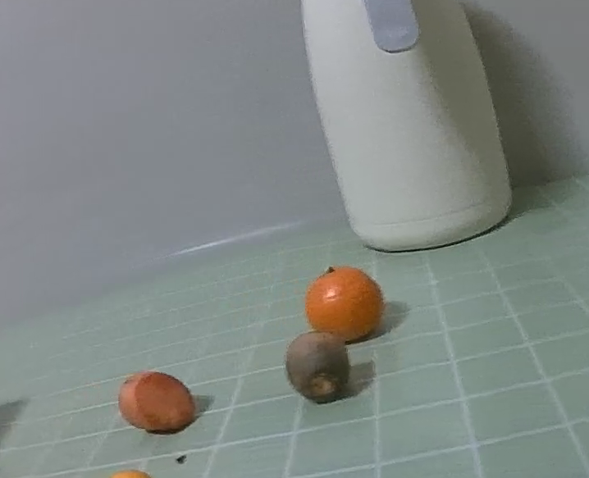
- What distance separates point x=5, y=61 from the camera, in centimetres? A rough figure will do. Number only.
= 58
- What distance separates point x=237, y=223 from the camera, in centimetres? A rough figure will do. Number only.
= 59
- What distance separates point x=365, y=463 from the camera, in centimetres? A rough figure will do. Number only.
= 22
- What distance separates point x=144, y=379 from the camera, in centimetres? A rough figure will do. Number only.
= 29
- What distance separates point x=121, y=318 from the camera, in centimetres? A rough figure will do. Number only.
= 49
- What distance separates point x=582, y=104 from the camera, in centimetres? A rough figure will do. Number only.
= 50
